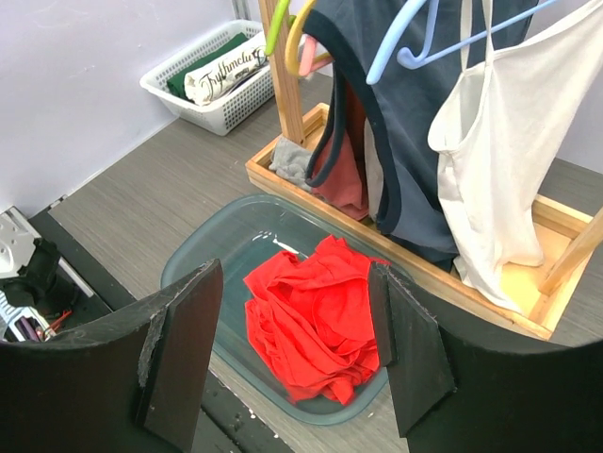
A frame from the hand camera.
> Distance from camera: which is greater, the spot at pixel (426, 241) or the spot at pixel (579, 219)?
spot at pixel (579, 219)
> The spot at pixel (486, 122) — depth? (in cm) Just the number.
36
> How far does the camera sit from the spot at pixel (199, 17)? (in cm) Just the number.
92
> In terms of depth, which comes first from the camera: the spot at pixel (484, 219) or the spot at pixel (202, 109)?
spot at pixel (484, 219)
